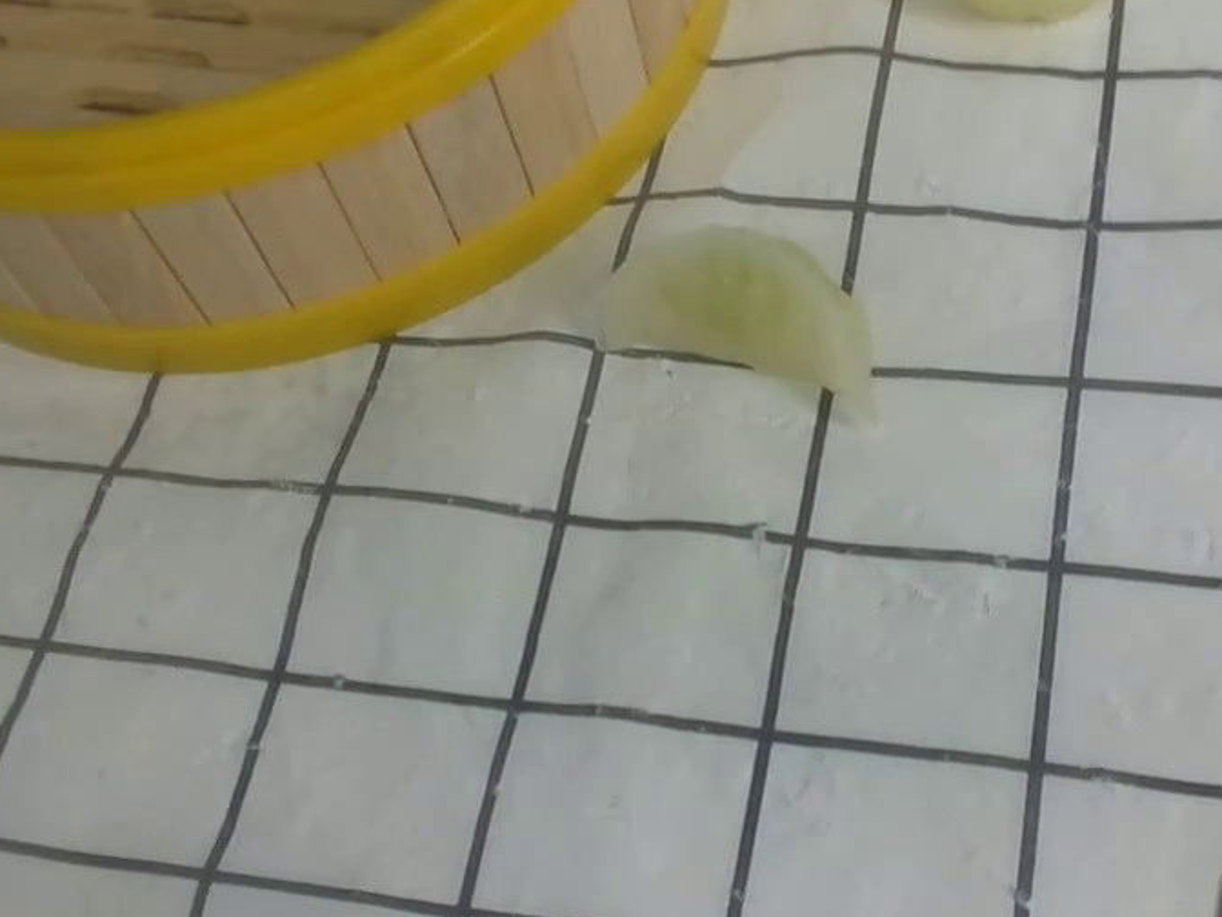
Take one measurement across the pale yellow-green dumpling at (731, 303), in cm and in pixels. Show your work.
Physical span ≈ 5.5 cm
Endpoints: (618, 271), (870, 343)
Span in pixels = √((870 - 618)² + (343 - 271)²) = 262 px
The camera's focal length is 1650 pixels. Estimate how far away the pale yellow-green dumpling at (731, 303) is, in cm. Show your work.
Depth = focal length · physical span / span in pixels = 1650 · 5.5 / 262 = 34.6 cm
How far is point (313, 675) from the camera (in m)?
0.330
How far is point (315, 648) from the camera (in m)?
0.332
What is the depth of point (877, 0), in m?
0.392
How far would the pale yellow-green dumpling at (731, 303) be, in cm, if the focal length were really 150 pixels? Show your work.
Depth = focal length · physical span / span in pixels = 150 · 5.5 / 262 = 3.1 cm
